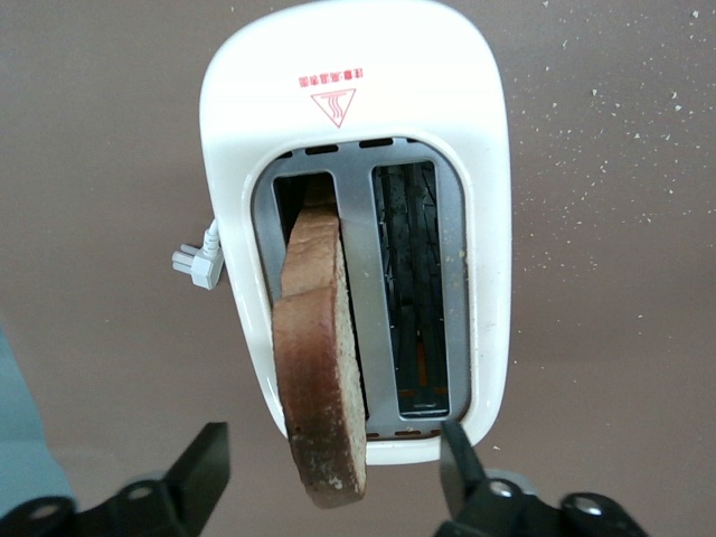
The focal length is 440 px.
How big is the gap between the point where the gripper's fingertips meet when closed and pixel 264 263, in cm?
7.9

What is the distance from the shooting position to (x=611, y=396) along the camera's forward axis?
0.392m

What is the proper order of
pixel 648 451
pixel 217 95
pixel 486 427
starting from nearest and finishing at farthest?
pixel 217 95
pixel 486 427
pixel 648 451

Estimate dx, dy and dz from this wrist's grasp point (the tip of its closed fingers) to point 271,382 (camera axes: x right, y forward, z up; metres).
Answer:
(-0.035, 0.051, 0.008)

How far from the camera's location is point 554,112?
0.304 m

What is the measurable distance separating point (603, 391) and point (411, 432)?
10.12 inches

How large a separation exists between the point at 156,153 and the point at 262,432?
281mm

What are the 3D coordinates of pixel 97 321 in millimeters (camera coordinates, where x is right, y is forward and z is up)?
(-245, 399, -45)

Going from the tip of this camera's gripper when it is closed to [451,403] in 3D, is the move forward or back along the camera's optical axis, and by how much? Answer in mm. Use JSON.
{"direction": "forward", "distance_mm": 49}

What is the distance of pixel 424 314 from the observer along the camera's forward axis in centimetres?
20.3

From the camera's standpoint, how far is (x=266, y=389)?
0.717 ft

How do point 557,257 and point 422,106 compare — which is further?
point 557,257

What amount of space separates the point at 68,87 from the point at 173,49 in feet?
0.291

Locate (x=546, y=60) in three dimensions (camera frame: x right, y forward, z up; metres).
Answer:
(0.125, 0.292, 0.144)

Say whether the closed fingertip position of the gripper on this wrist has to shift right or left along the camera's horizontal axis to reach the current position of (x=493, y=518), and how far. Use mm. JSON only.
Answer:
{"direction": "right", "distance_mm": 40}

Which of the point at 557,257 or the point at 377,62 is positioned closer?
the point at 377,62

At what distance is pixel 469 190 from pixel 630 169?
8.56 inches

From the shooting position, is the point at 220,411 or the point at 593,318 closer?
the point at 593,318

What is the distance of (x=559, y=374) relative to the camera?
1.270 feet

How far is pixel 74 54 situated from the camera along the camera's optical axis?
31.1 cm

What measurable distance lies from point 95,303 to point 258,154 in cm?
31.0

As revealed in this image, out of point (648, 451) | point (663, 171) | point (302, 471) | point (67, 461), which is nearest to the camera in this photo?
point (302, 471)

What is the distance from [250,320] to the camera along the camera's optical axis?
20.3 centimetres

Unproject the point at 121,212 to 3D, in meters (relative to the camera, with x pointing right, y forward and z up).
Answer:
(-0.199, 0.356, 0.051)

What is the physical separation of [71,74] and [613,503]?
1.320 feet

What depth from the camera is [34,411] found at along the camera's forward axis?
449mm

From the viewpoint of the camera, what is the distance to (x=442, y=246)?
0.184 m
